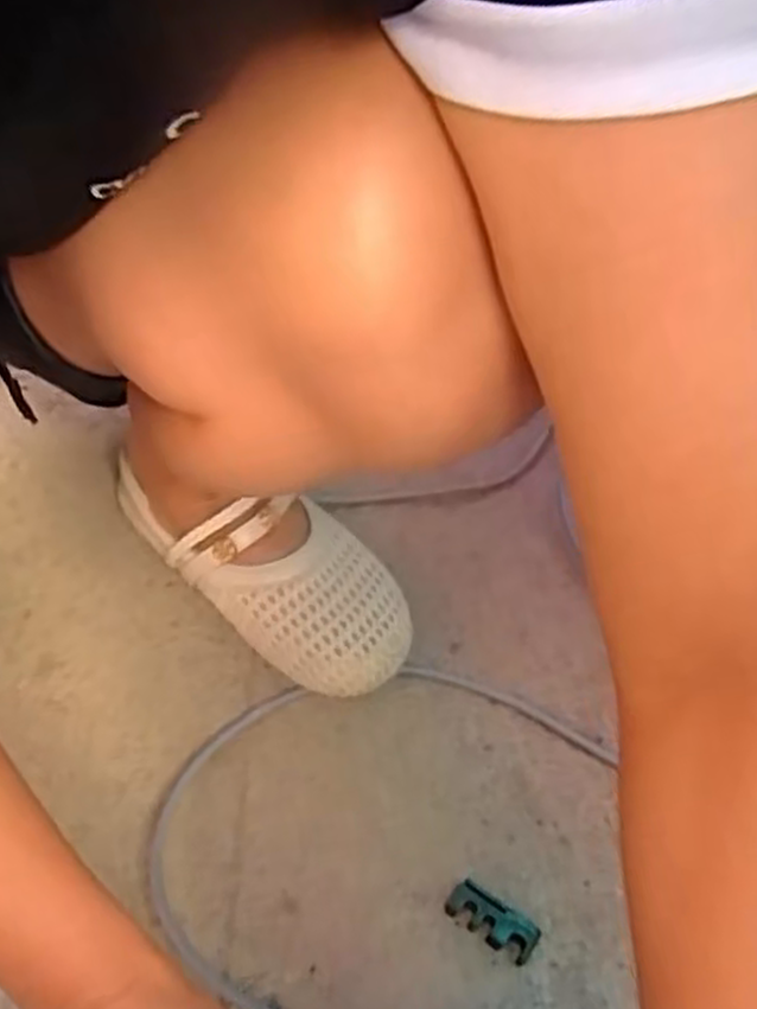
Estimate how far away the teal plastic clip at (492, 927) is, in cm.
52.1
